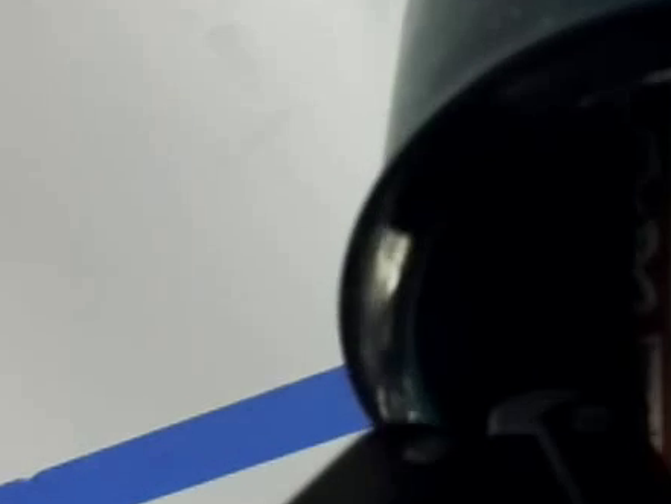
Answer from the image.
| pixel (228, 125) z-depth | 0.245 metres |
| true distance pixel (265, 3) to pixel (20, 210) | 0.079 metres |
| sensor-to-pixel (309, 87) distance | 0.236 metres |
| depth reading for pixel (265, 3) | 0.225 metres |
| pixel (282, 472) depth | 0.317 metres |
